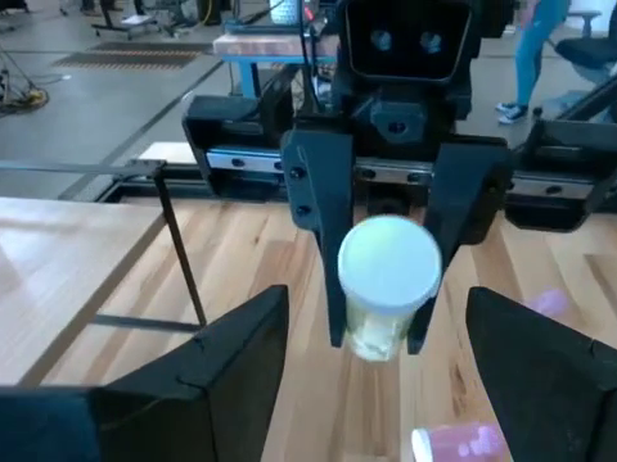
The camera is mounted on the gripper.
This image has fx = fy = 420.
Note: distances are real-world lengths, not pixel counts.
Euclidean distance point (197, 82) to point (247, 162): 402.2 centimetres
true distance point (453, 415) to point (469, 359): 5.9 centimetres
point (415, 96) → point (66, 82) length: 470.1 centimetres
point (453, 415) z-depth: 32.4 centimetres
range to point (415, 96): 16.5 centimetres
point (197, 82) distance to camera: 388.6 centimetres
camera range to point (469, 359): 36.3 centimetres
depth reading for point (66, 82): 406.4 centimetres
